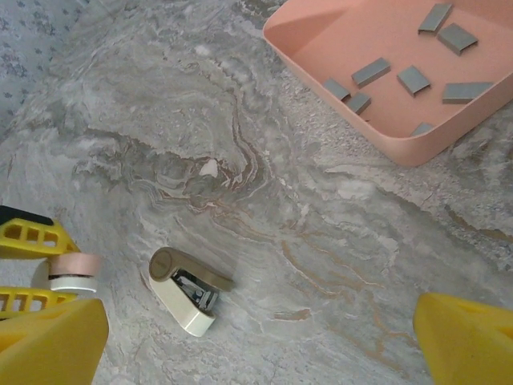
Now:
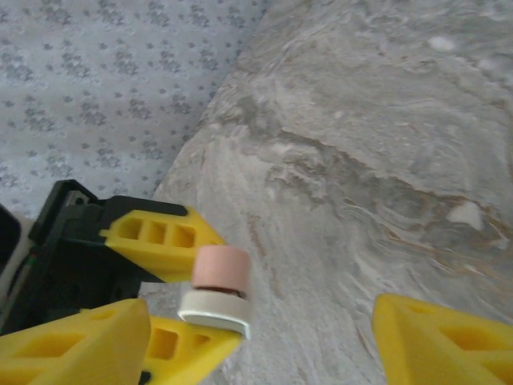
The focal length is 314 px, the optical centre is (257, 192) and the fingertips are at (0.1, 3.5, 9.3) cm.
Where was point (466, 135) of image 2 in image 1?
[212, 113]
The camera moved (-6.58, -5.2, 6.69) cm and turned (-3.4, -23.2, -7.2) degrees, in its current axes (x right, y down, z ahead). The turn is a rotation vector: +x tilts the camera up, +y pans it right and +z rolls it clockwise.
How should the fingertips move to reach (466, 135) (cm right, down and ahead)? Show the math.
Match in image 1: (212, 113)
Lens distortion: small
Corrected for the turn = (212, 113) rotated by (3.4, 23.2, 7.2) degrees = (354, 93)
Parallax in x = 354 - 466 = -112 px
Pixels from centre = 354 - 257 = 97 px
Depth = (focal length * move right - pixels from centre * move ahead) / parallax = (314 * (-6.58) - 97 * 6.69) / (-112) = (-2066.12 - 648.93) / (-112) = -2715.05 / (-112) = 24.2 cm
Right of the camera: about 16.3 cm
Down from the camera: about -4.5 cm
From the fingertips = (right, down, depth) - fingertips = (16.3, -4.5, 24.2) - (0.1, 3.5, 9.3) = (16.2, -8.0, 14.9) cm
Would closing now pinch that exact spot? no
